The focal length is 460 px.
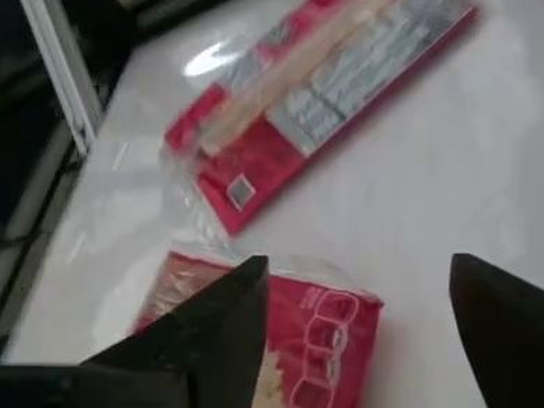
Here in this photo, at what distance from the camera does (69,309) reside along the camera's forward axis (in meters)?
0.258

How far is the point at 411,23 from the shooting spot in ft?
0.685

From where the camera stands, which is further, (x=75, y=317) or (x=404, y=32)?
(x=75, y=317)

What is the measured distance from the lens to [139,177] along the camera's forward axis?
0.289 meters

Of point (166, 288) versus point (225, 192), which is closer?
point (166, 288)

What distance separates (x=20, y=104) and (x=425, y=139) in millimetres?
432

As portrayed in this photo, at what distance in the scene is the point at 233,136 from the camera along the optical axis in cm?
23.2

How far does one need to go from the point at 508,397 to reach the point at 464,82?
0.148 metres

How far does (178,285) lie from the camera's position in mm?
196

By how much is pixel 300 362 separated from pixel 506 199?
90 mm

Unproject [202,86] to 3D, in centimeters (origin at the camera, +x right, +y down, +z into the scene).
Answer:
(-4.6, -7.9, 30.6)

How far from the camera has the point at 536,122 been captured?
0.524 ft

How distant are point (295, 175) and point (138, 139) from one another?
15.2cm

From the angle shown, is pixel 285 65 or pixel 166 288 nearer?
pixel 166 288

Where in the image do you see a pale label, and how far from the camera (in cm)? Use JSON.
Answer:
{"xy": [348, 77], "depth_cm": 21.2}

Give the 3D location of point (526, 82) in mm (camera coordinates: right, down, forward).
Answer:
(102, -49, 171)

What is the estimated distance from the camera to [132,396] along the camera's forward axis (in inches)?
1.77

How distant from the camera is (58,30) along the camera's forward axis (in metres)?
0.348
